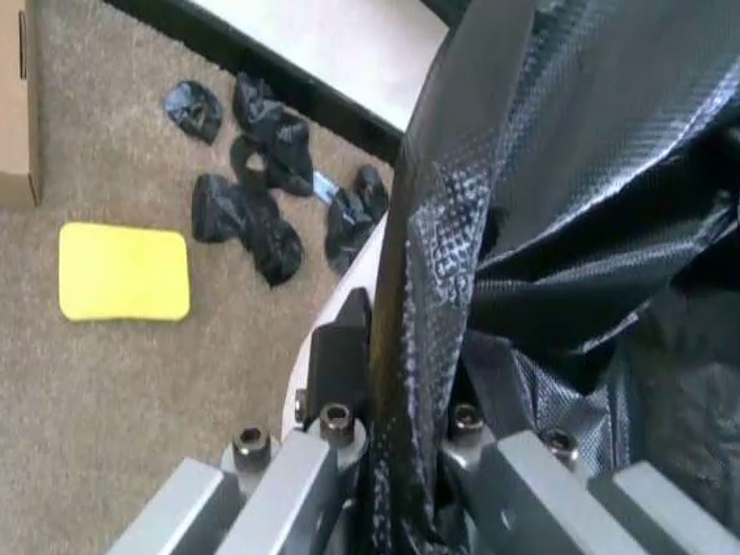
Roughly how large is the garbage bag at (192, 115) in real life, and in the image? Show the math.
Actual span ≈ 5.3 cm
Edges: (180, 128), (213, 95)
Span in the image = sqrt((213 - 180)^2 + (128 - 95)^2) = 47 px
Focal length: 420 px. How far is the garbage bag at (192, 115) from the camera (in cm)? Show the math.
Depth = focal length * actual span / span in the image = 420 * 5.3 / 47 = 47.4 cm
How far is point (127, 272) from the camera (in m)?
0.41
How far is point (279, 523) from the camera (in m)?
0.07
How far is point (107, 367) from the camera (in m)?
0.41
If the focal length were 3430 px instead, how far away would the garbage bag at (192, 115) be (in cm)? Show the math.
Depth = focal length * actual span / span in the image = 3430 * 5.3 / 47 = 386.8 cm
